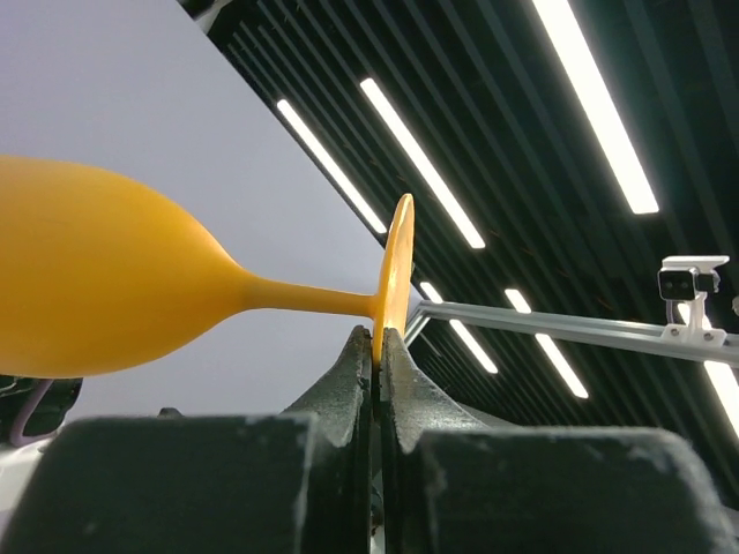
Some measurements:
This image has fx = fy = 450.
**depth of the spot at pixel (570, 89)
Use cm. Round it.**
Approx. 179 cm

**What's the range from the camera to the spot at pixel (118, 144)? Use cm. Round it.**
Approx. 74 cm

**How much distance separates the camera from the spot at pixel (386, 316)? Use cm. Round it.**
Approx. 13 cm

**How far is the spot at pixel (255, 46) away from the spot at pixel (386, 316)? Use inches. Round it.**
Approx. 124 in

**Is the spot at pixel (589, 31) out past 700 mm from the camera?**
Yes

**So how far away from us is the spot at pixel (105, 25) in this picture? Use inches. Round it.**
Approx. 29 in

